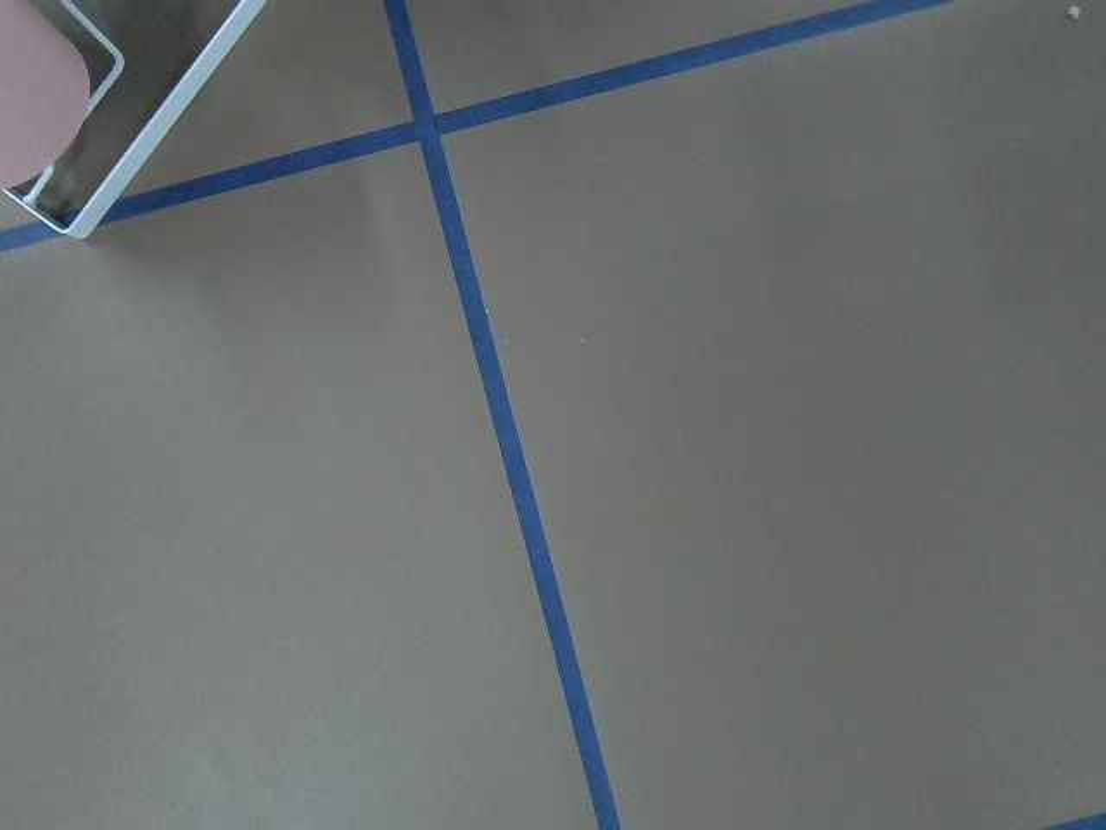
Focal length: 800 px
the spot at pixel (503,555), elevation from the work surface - 0 mm
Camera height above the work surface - 379 mm
